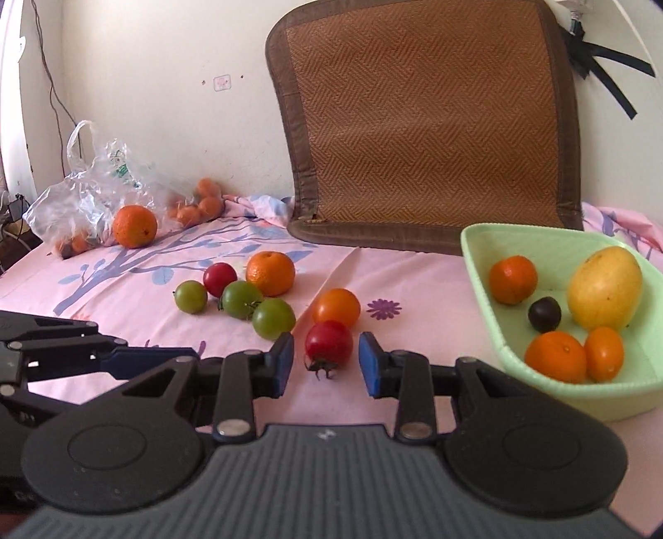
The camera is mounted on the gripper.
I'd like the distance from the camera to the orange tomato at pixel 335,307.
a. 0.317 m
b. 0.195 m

b

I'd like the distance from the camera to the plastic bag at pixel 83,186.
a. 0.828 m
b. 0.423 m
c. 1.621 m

b

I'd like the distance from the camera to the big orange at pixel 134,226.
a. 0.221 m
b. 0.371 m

b

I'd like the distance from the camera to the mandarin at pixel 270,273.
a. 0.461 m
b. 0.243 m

b

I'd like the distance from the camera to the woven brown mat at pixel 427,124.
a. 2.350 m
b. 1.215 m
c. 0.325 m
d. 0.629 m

c

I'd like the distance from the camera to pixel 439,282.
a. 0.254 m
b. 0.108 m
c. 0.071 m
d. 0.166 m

a

